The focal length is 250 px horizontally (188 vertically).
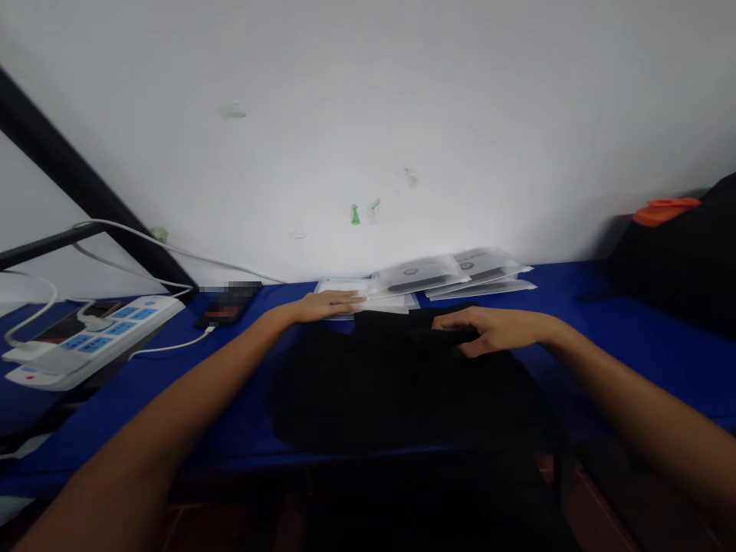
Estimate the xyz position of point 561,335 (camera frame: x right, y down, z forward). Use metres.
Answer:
(0.199, 0.081, 0.243)

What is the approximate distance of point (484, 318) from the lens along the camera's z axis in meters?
0.27

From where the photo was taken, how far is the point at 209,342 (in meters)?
0.44

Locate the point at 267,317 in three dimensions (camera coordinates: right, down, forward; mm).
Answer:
(-146, 81, 366)

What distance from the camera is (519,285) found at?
0.46 m

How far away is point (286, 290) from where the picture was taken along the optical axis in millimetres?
586

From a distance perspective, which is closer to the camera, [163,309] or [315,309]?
[315,309]

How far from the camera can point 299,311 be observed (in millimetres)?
371

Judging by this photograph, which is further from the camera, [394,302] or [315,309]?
[394,302]

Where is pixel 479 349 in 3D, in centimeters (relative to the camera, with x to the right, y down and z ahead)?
(12.3, 10.7, 26.4)

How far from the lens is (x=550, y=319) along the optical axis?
0.835 feet

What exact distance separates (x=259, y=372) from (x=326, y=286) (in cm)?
26.2

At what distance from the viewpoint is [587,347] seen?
0.24 meters

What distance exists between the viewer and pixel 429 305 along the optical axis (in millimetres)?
464

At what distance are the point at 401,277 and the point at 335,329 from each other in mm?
178

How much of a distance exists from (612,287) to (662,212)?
19.0cm

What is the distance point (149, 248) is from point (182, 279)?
3.77 inches

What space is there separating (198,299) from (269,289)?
0.463 ft

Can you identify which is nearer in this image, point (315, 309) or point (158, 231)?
point (315, 309)

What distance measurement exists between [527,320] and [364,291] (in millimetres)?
315

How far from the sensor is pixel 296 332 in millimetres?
382
